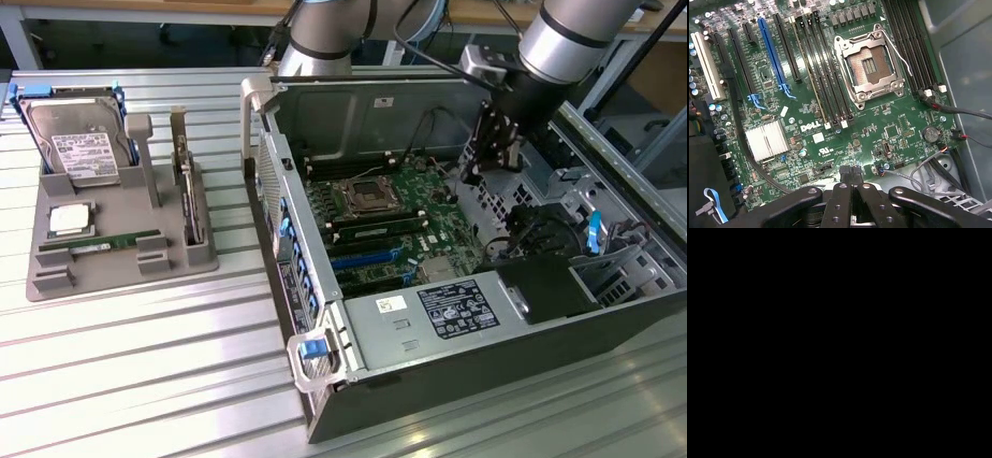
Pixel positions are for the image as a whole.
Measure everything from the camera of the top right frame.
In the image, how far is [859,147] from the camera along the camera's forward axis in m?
0.252

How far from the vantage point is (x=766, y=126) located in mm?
238

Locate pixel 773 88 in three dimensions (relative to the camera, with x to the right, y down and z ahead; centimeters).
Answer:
(-8.9, -3.4, 24.8)

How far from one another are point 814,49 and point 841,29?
4.6 centimetres

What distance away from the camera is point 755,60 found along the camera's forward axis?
0.811 feet

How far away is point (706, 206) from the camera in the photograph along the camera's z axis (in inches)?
6.08

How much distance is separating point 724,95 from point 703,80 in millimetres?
36

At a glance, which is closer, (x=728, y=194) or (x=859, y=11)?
(x=728, y=194)

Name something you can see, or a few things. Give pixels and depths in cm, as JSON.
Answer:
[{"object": "empty CPU socket", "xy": [869, 64], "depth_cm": 25.2}, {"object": "finned heatsink", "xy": [767, 139], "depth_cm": 23.8}, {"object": "motherboard", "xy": [832, 138], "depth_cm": 25.1}]

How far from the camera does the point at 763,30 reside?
0.783 feet

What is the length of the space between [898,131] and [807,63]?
0.501ft

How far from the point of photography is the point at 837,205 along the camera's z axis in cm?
8.5

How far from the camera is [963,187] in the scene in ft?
0.896

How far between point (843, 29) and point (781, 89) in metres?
0.115

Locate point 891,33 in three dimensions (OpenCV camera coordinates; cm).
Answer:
(6.9, -10.9, 25.4)

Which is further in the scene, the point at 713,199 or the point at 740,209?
the point at 740,209

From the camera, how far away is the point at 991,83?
7.42 inches
